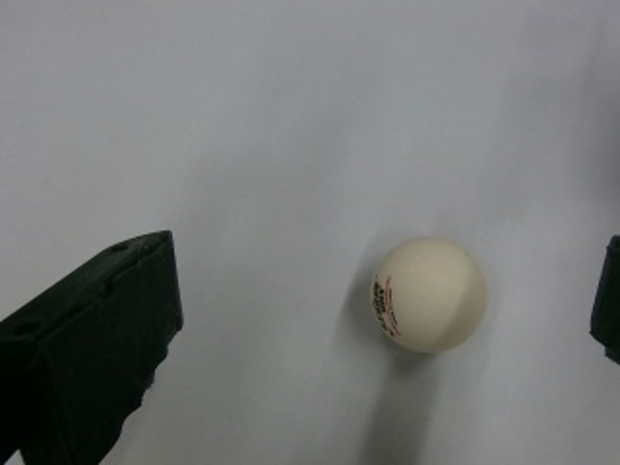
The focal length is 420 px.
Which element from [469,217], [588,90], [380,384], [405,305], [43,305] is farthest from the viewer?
[588,90]

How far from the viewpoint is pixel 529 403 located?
0.146 m

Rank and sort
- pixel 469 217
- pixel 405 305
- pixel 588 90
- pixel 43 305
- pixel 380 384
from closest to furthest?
1. pixel 43 305
2. pixel 405 305
3. pixel 380 384
4. pixel 469 217
5. pixel 588 90

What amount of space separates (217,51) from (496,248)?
0.170m

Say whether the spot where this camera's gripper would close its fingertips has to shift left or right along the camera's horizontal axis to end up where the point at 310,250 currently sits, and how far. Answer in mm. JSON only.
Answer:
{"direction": "left", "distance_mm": 19}

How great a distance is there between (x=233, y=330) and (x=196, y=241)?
0.138 ft

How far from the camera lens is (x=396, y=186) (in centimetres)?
18.5

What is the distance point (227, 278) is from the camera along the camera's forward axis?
0.175 meters

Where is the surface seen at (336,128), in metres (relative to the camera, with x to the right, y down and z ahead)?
(0.013, -0.049, 0.199)

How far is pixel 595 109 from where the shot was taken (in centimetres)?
19.2

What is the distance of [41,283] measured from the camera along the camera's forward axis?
18.1cm

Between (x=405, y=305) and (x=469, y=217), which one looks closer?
(x=405, y=305)

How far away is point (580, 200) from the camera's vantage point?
17.5cm

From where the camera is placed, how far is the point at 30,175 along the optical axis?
7.99 inches

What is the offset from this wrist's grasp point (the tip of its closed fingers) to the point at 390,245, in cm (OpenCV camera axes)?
(1.4, -0.2, 6.2)

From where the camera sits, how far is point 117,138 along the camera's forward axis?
0.207 meters

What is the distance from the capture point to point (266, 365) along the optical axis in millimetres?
160

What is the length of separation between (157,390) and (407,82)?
17.6cm

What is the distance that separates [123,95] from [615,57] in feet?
0.826

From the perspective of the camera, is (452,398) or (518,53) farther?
(518,53)

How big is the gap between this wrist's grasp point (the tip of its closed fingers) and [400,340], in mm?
38

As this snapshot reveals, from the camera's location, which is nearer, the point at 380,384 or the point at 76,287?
the point at 76,287

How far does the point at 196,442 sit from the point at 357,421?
0.188ft

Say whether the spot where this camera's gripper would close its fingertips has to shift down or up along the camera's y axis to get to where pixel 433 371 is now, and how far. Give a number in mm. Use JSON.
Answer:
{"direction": "down", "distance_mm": 44}

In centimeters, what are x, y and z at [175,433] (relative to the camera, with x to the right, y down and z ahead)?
(-4.8, 7.2, 15.4)

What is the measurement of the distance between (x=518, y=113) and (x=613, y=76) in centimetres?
5.7

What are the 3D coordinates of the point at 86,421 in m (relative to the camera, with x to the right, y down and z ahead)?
(-0.034, 0.029, 0.067)
